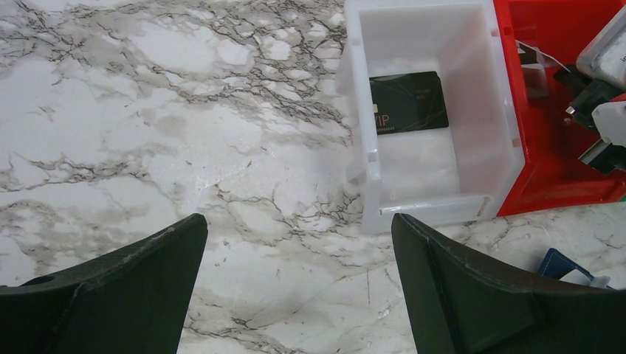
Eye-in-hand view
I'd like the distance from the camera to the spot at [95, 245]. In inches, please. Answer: 11.0 in, roughly.
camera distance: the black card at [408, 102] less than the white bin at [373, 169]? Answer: no
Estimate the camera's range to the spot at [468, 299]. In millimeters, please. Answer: Depth: 79 mm.
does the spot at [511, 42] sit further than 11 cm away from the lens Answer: yes
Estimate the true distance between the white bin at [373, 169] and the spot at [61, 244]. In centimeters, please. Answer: 27.5 cm or so.
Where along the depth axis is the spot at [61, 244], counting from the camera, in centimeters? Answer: I'd estimate 27.7 cm.
